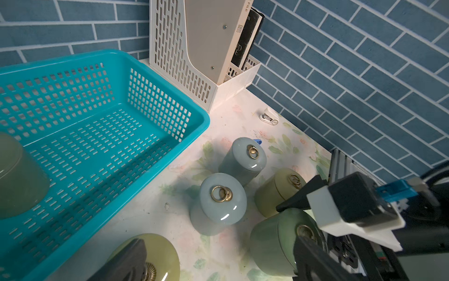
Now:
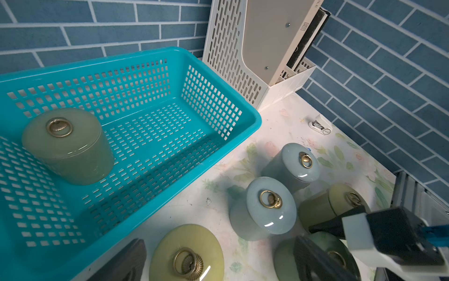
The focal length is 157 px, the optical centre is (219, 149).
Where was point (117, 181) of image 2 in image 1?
[56, 205]
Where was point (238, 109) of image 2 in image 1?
[187, 110]
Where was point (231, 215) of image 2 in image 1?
[192, 214]
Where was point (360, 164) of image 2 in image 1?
[304, 147]
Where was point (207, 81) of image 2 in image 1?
[152, 84]
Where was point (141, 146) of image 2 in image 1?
[83, 160]
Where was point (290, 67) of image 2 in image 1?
[237, 65]
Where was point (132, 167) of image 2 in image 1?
[74, 186]
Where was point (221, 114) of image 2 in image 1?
[171, 116]
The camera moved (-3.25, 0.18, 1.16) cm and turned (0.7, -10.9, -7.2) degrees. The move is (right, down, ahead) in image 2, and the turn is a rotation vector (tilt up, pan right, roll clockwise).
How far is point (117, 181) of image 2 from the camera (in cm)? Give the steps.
In image 1: (56, 205)
Lens distortion: small
Without the rotation = (56, 205) rotated by (-0.7, 10.9, 7.2) degrees = (103, 182)
Parallax in x = 103 - 117 = -14 px
Pixels from centre = 103 - 219 = -116 px
Depth = (focal length × move right - pixels from centre × move ahead) / parallax = (157 × (-3.25) - (-116) × 1.16) / (-14) = (-510.25 - (-134.56)) / (-14) = -375.69 / (-14) = 26.8 cm
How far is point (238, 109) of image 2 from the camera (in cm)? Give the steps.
In image 1: (187, 110)
Lens distortion: small
Without the rotation = (187, 110) rotated by (-0.7, 10.9, 7.2) degrees = (222, 111)
Parallax in x = 222 - 238 = -16 px
Pixels from centre = 222 - 219 = 3 px
Depth = (focal length × move right - pixels from centre × move ahead) / parallax = (157 × (-3.25) - 3 × 1.16) / (-16) = (-510.25 - 3.48) / (-16) = -513.73 / (-16) = 32.1 cm
